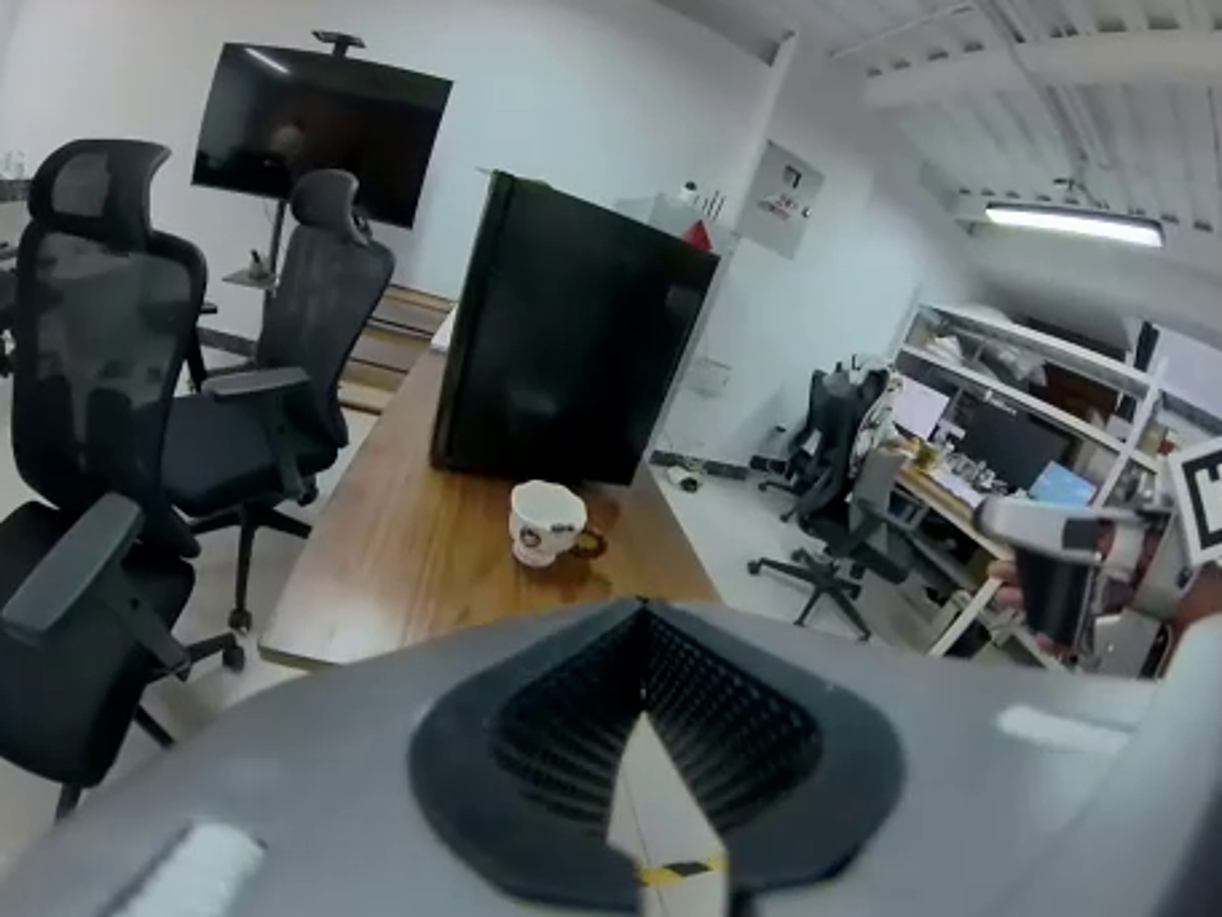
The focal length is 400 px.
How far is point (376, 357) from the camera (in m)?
1.968
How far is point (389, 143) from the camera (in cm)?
146.7
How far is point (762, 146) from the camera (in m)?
2.031
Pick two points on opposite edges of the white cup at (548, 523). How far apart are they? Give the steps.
Actual span ≈ 11.5 cm
Endpoints: (548, 483), (548, 564)
Span in pixels = 564 - 483 = 81 px
